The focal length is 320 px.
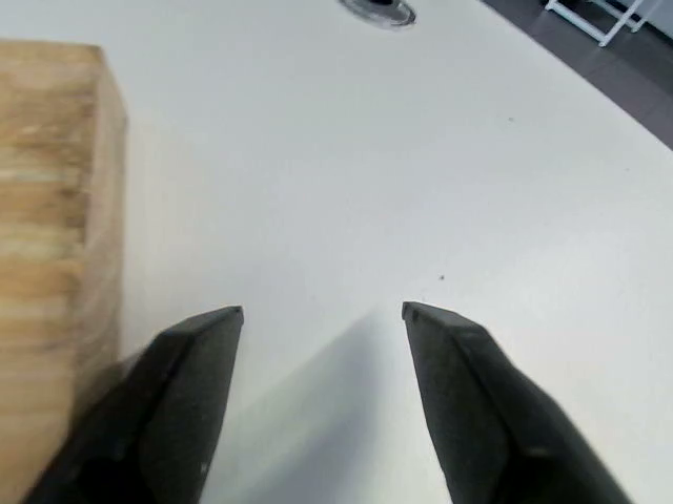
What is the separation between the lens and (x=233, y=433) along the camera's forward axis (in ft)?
0.308

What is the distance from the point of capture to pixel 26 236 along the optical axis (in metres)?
0.080

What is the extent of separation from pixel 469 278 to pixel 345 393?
0.075 meters

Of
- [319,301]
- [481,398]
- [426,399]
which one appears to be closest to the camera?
[481,398]

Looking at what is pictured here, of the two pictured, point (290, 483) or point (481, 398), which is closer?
point (481, 398)

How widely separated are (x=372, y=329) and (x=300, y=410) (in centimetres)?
3.8

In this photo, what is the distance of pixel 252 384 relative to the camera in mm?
101

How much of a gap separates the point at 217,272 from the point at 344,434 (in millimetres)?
69

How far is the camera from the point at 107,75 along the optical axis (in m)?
0.112

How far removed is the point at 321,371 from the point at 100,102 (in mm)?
114

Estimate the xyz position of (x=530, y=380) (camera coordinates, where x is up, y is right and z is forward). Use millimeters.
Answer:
(-20, 38, 62)

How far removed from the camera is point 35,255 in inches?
3.10

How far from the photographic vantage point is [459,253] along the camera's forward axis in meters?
0.144

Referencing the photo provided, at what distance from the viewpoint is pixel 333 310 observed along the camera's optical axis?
119 mm

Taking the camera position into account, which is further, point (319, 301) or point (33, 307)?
point (319, 301)

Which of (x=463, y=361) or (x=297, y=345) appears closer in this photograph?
(x=463, y=361)

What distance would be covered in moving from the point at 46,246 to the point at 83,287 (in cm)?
1.5

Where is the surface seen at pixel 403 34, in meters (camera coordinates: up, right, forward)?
(0.164, 0.048, 0.216)

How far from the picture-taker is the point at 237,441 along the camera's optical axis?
9.3 centimetres

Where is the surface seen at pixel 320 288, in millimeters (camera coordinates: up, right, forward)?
(-5, -5, 121)

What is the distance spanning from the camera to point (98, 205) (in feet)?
0.306

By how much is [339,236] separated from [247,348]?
2.27 inches

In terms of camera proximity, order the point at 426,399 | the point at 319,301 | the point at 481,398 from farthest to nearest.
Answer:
1. the point at 319,301
2. the point at 426,399
3. the point at 481,398
